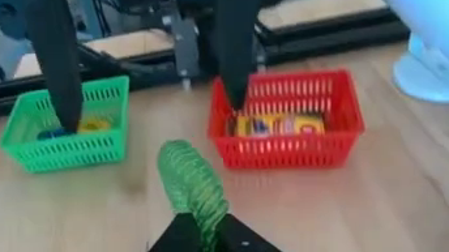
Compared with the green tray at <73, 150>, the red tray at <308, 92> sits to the right in the photo.
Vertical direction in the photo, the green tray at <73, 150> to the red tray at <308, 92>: up.
